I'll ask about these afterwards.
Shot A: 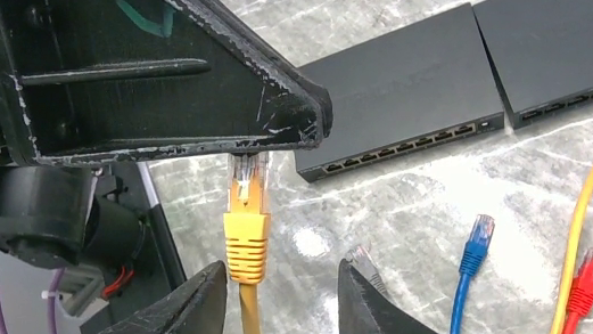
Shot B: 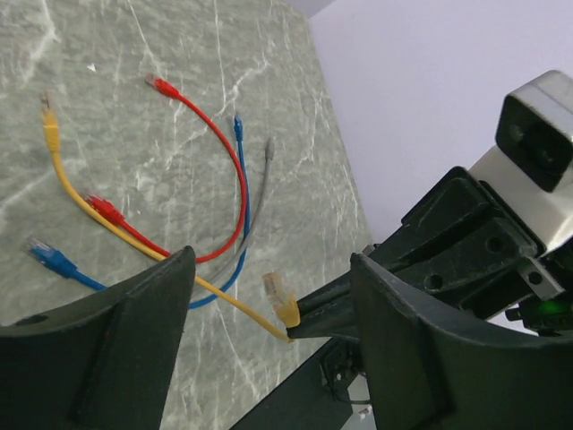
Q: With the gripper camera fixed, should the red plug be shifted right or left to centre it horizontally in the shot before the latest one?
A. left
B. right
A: A.
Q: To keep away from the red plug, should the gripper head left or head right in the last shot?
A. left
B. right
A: B.
